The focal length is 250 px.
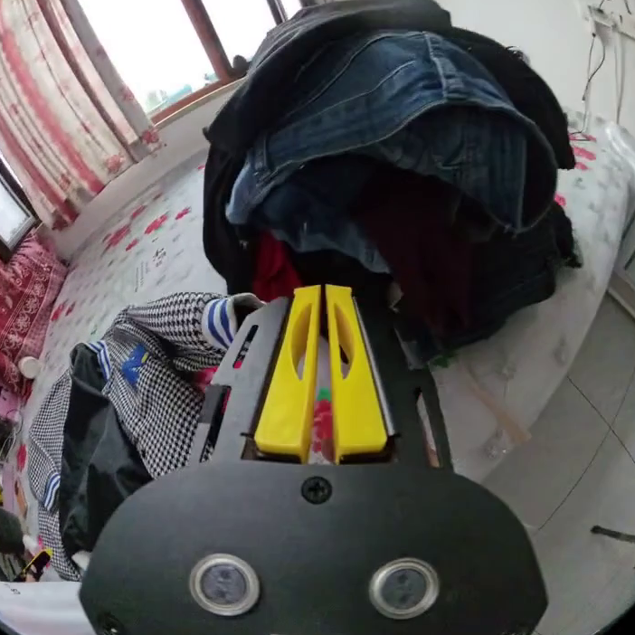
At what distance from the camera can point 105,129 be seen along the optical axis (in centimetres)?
99.3

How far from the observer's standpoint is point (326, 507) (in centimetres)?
4.5

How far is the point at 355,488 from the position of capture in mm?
48

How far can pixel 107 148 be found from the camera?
3.559 feet

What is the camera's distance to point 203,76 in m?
1.214

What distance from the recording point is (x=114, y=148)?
1117 millimetres
